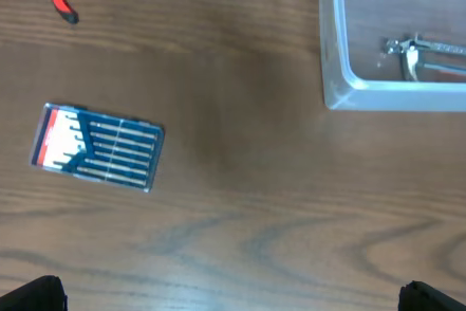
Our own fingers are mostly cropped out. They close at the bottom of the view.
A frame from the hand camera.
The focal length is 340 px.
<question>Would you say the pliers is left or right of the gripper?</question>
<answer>left</answer>
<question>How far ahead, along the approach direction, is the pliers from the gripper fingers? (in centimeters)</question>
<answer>around 36.2 centimetres</answer>
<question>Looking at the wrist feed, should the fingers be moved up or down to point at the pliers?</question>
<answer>up</answer>
